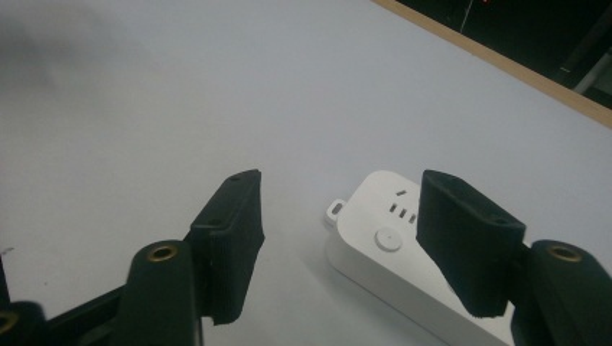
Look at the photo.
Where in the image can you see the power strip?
<393, 238>
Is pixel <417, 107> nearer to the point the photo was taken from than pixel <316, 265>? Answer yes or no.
No.
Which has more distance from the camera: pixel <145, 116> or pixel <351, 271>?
Pixel <145, 116> is the more distant one.
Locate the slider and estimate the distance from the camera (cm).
No slider in view, so I can't say.
